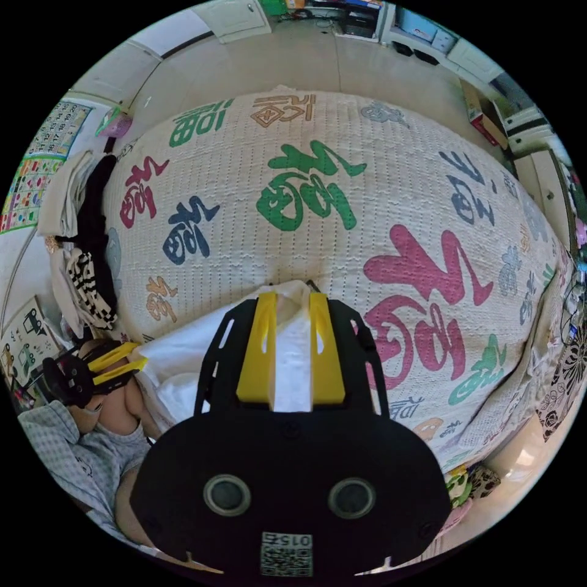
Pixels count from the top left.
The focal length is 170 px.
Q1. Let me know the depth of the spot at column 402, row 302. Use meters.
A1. 0.15 m

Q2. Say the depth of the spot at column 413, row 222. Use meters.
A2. 0.13 m

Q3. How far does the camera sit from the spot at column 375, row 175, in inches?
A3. 5 in

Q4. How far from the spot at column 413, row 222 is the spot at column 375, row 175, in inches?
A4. 2 in

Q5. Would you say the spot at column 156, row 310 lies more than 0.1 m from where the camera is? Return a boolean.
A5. True

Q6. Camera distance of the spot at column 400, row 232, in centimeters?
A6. 14 cm

